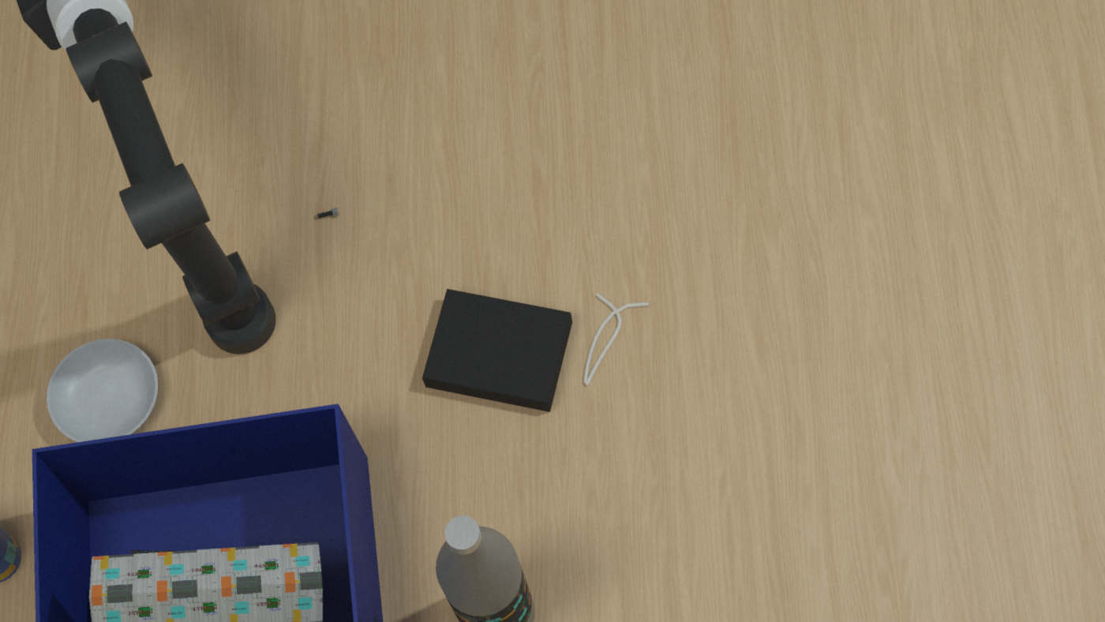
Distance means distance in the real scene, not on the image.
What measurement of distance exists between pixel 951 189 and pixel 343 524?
0.743 meters

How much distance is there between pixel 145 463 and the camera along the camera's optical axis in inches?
73.27

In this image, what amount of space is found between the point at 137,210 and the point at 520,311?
18.91 inches

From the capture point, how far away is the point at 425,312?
200.2cm

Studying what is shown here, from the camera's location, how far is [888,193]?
2.015 m

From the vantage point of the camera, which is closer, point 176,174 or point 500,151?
point 176,174

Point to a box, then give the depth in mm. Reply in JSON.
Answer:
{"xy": [497, 350], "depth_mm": 1948}

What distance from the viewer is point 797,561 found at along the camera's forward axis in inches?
73.55

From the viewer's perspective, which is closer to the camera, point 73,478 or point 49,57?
point 73,478

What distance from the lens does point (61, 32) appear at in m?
1.795

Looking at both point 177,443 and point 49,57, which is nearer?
point 177,443

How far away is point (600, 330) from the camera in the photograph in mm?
1974

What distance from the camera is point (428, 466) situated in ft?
6.349

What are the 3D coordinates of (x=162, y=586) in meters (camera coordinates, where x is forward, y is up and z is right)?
(1.697, -0.252, -0.357)

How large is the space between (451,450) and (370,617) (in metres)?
0.224

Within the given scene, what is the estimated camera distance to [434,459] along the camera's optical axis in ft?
6.358

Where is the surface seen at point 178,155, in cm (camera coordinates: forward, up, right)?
(209.8, 17.6, -42.2)

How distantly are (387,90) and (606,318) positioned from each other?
14.95 inches
